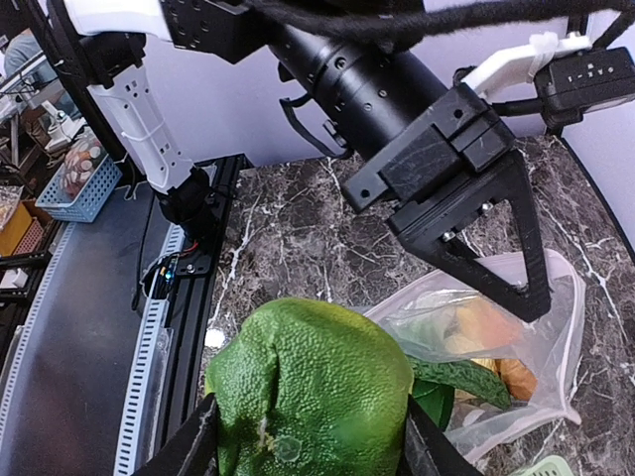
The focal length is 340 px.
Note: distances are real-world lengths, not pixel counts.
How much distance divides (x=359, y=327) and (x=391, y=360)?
0.042 feet

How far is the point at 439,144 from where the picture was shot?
10.6 cm

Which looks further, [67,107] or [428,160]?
[67,107]

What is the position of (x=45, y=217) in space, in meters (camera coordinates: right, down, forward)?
(-1.130, -0.091, 1.158)

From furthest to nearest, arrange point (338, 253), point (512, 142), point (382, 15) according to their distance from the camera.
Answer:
point (338, 253), point (382, 15), point (512, 142)

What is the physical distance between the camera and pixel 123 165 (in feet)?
2.439

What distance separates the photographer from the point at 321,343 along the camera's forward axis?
85mm

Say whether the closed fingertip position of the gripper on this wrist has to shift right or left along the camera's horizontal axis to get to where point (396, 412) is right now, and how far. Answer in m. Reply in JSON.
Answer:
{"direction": "right", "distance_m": 0.023}

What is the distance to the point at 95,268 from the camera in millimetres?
620

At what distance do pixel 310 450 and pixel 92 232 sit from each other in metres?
0.809

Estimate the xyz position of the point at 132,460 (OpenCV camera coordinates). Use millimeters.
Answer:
(-252, 318, 370)

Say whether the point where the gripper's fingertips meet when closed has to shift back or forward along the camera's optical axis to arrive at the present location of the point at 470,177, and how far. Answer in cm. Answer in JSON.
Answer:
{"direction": "forward", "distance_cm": 3.2}

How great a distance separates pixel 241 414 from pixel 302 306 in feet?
0.113

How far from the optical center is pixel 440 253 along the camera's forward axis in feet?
0.465

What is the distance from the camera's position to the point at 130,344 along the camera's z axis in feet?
1.615

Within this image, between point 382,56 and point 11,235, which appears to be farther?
point 11,235

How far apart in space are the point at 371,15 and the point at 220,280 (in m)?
0.476

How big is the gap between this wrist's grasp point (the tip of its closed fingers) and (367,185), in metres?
0.079

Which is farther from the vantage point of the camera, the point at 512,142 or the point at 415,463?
the point at 512,142

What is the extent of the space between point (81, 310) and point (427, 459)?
2.268 ft

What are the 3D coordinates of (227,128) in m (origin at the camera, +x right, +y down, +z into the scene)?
(-0.170, -0.234, 0.681)

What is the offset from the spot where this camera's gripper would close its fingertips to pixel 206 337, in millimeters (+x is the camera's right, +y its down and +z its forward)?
(-152, 95, 384)

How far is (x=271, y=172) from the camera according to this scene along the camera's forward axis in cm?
67.5

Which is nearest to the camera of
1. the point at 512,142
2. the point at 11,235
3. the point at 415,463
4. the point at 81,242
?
the point at 415,463

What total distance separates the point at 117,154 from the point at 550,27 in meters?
0.976

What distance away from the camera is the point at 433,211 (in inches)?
5.37

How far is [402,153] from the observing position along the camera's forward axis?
0.369 ft
